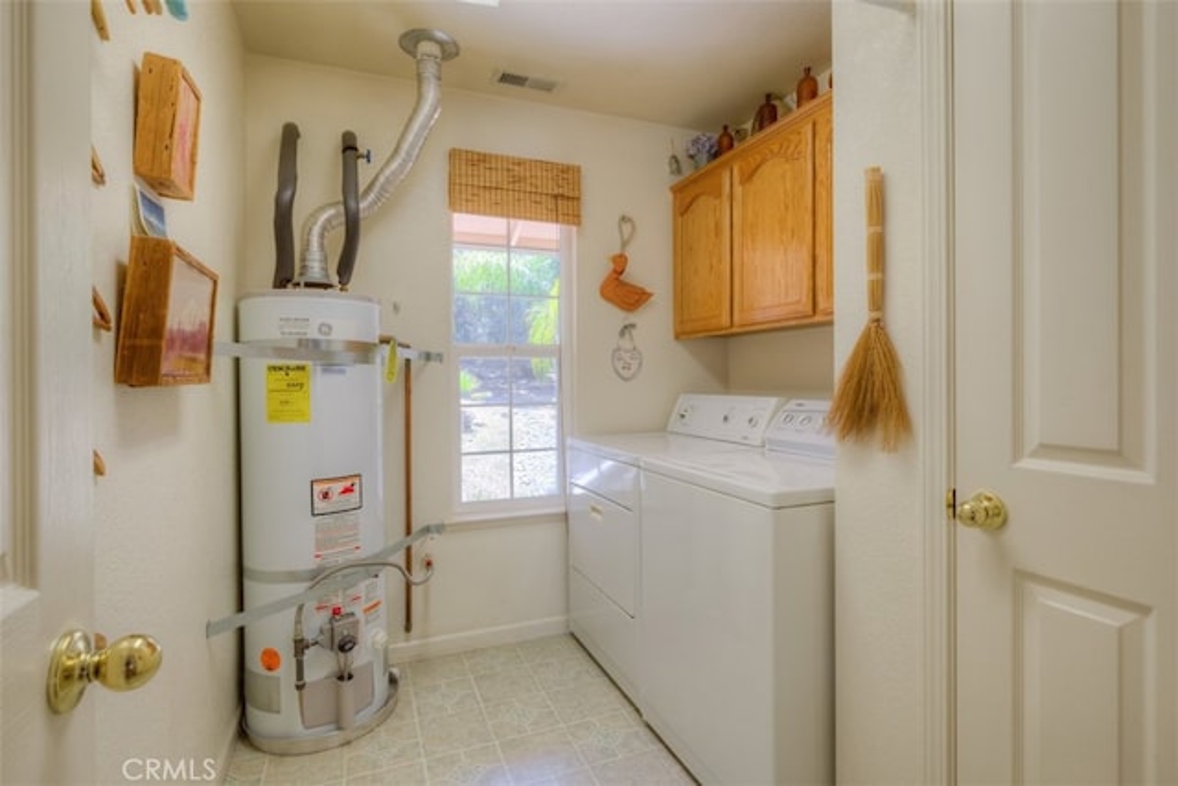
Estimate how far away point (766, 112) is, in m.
2.338
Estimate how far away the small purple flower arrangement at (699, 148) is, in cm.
269.7
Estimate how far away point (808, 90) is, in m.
2.125
